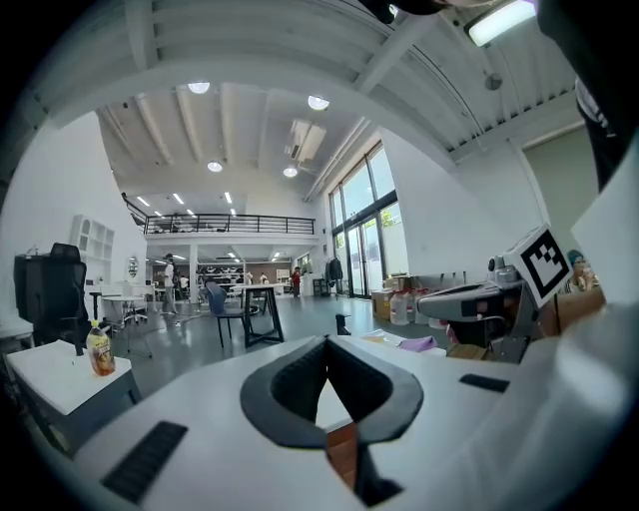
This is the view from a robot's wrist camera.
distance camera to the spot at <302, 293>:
6.883 meters
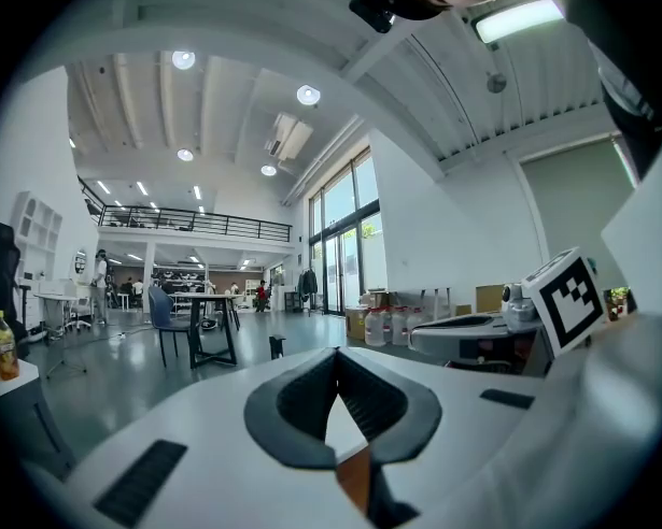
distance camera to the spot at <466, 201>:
1.768 meters
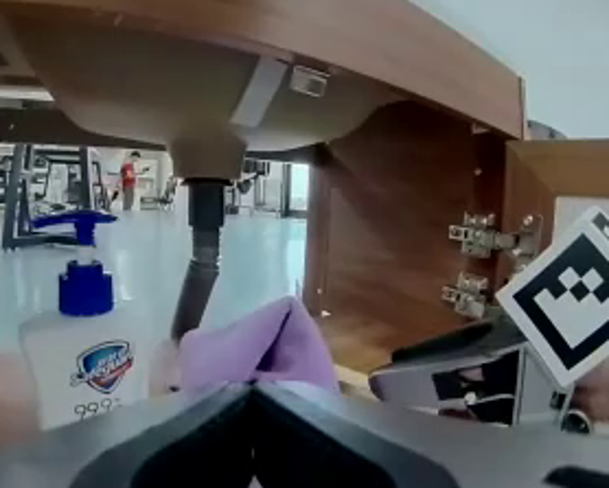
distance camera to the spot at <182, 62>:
0.194 meters
